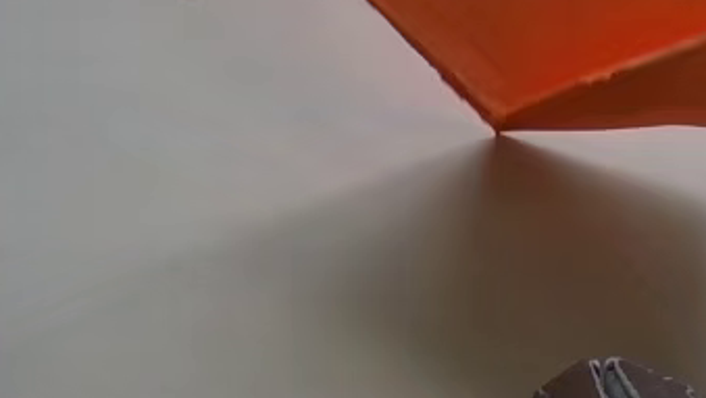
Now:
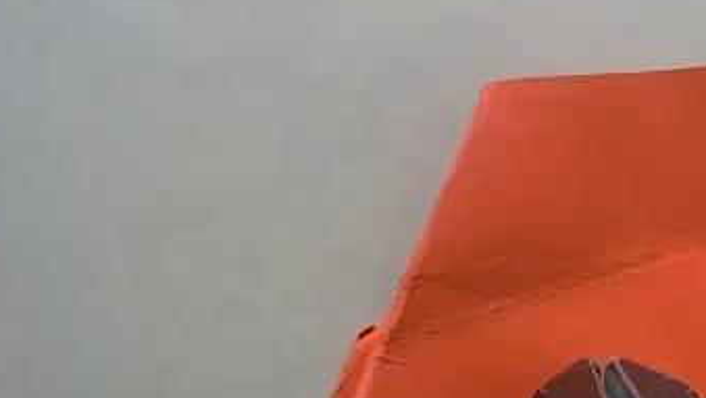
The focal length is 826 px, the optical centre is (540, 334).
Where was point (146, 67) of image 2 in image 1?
[360, 169]
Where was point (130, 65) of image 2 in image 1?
[351, 167]
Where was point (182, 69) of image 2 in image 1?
[379, 173]
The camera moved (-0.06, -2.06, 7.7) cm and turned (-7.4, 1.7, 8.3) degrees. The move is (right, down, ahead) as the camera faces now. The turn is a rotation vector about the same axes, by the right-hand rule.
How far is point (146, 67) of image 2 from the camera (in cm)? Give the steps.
Same point in image 1: (360, 169)
Lens distortion: small
Without the rotation = (360, 169) rotated by (7.4, -1.7, -8.3) degrees = (297, 84)
Disparity in x = 297 − 146 = 151 px
Pixels from centre = 297 − 540 = -243 px
Depth = (focal length × move right − pixels from centre × move ahead) / disparity = (826 × (-0.06) − (-243) × 7.7) / 151 = (-49.56 − (-1871.1)) / 151 = 1821.54 / 151 = 12.1 cm
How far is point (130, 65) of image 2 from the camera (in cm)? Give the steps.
Same point in image 1: (351, 167)
Lens distortion: small
Without the rotation = (351, 167) rotated by (7.4, -1.7, -8.3) degrees = (287, 84)
Disparity in x = 287 − 130 = 157 px
Pixels from centre = 287 − 540 = -253 px
Depth = (focal length × move right − pixels from centre × move ahead) / disparity = (826 × (-0.06) − (-253) × 7.7) / 157 = (-49.56 − (-1948.1)) / 157 = 1898.54 / 157 = 12.1 cm
